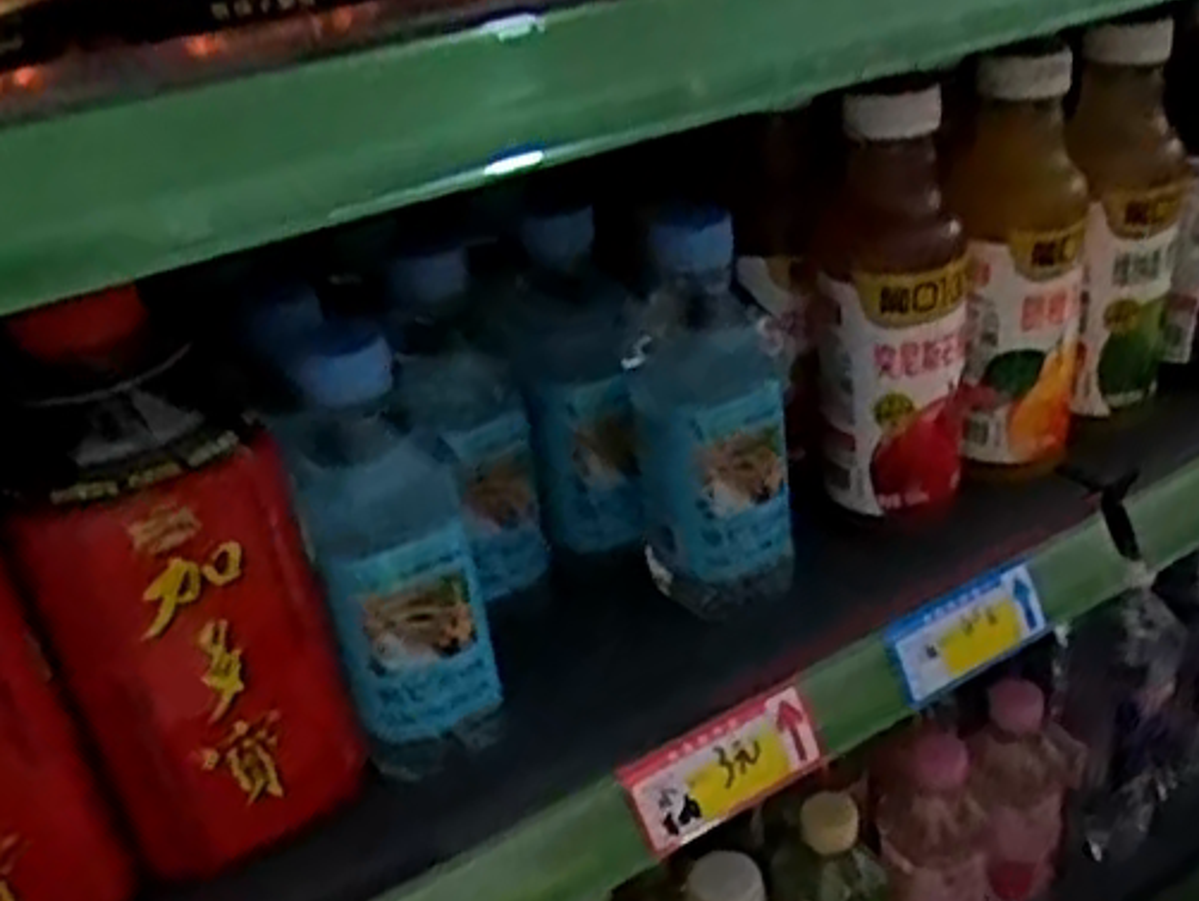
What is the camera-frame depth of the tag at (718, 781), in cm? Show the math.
Edges: (636, 816), (812, 722)
True size across the view ≈ 8.1 cm
Size in pixels = √((812 − 636)² + (816 − 722)²) = 200 px
Focal length ≈ 1360 px
Distance = focal length × true size ÷ size in pixels = 1360 × 8.1 ÷ 200 = 55.1 cm
